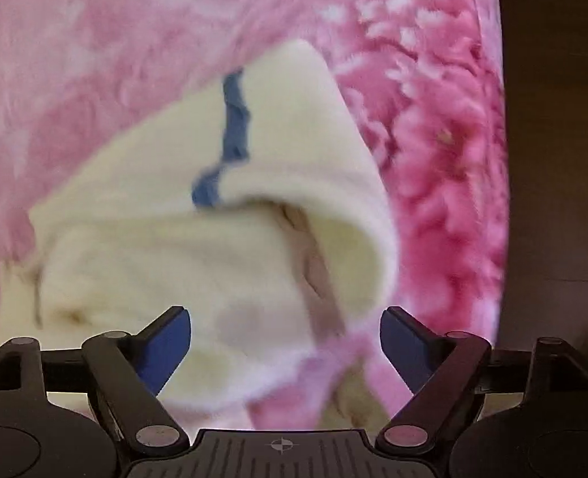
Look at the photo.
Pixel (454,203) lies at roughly 18.8 centimetres from the camera.
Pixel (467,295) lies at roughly 18.5 centimetres from the camera.
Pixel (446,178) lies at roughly 18.9 centimetres from the camera.
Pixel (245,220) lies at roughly 17.4 centimetres from the camera.
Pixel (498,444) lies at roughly 5.5 centimetres from the camera.
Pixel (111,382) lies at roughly 7.5 centimetres from the camera.
